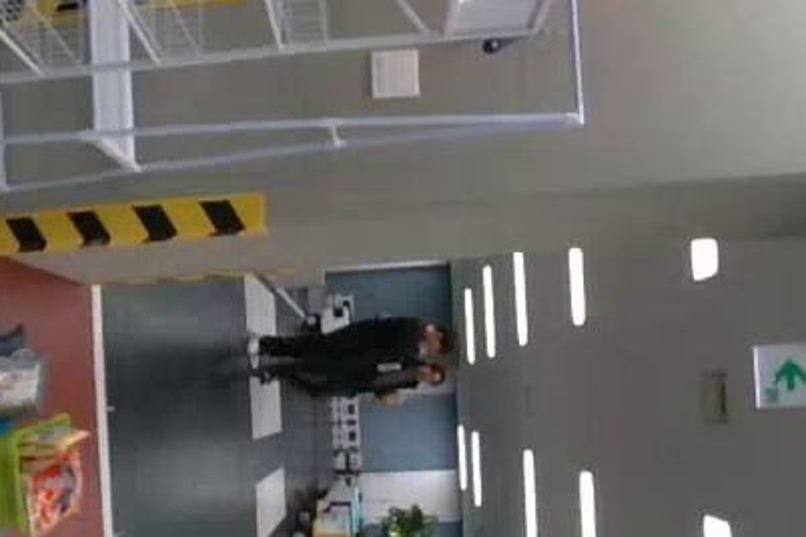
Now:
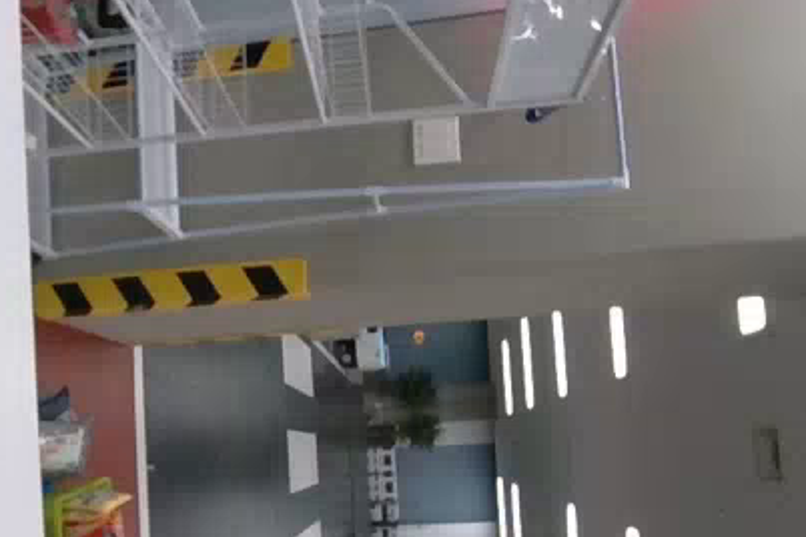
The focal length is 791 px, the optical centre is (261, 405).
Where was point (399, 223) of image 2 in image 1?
[358, 157]
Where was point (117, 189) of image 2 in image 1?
[70, 118]
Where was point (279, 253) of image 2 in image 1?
[237, 187]
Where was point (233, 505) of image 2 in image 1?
[195, 449]
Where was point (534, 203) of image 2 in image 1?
[491, 139]
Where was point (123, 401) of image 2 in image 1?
[81, 341]
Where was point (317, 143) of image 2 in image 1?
[274, 72]
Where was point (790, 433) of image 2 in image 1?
[736, 376]
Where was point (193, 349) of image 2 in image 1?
[153, 292]
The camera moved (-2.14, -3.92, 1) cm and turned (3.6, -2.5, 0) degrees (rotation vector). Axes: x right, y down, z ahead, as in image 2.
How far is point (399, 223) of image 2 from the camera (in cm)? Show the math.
Same point in image 1: (358, 157)
Lens distortion: small
Corrected for the turn = (358, 157) rotated by (-3.6, 2.5, 0) degrees = (391, 209)
Disparity in y = 209 - 223 = -14 px
Pixels from centre = 209 - 405 = -196 px
Depth = (focal length * move down - pixels from centre * move ahead) / disparity = (791 * (-3.92) - (-196) * 1) / (-14) = (-3100.72 - (-196)) / (-14) = -2904.72 / (-14) = 207.5 cm
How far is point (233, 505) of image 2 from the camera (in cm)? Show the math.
Same point in image 1: (195, 449)
Lens distortion: small
Corrected for the turn = (195, 449) rotated by (-3.6, 2.5, 0) degrees = (229, 499)
Disparity in y = 499 - 505 = -6 px, too small to triangulate
Estimated depth: about 465.1 cm
